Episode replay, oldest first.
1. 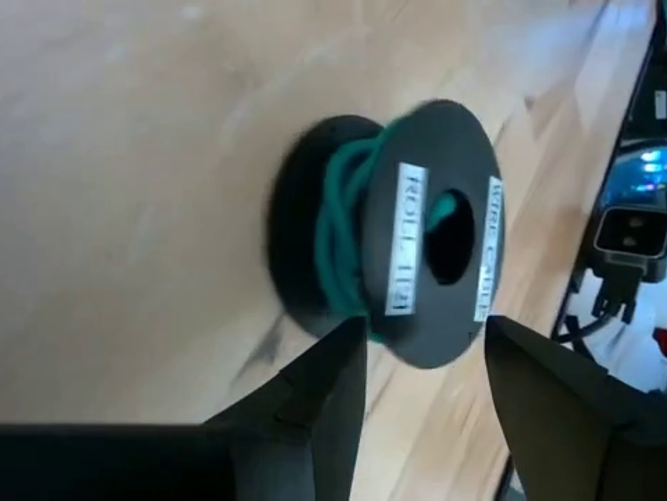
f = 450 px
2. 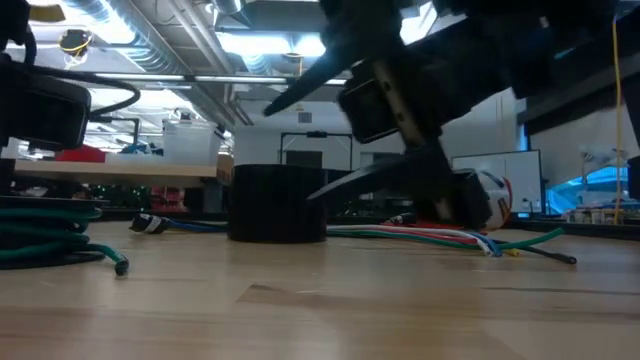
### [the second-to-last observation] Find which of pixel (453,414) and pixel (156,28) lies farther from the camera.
pixel (453,414)

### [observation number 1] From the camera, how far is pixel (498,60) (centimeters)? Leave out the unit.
19.9

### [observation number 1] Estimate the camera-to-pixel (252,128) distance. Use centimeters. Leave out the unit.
11.2

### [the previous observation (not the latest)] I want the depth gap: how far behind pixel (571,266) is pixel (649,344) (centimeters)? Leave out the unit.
37.1

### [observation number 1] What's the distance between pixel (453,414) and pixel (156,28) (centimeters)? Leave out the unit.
18.1

